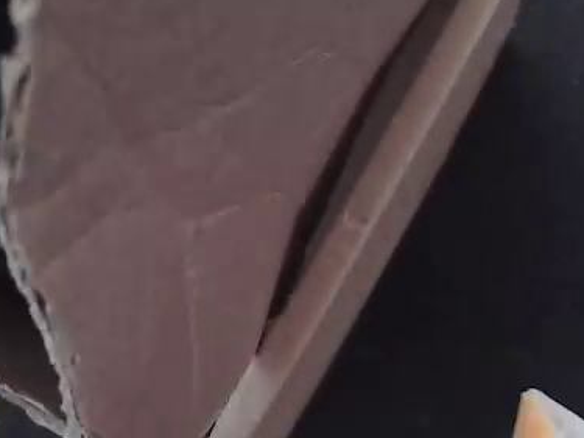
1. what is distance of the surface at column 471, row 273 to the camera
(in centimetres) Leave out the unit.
21.6
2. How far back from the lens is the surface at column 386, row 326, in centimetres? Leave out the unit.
21.7
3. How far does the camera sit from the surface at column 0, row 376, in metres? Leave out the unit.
0.135
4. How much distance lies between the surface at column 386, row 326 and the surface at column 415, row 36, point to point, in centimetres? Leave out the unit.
10.2
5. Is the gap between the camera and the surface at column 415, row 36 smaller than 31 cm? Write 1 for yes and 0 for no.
1
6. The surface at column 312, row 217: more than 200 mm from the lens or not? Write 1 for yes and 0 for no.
0
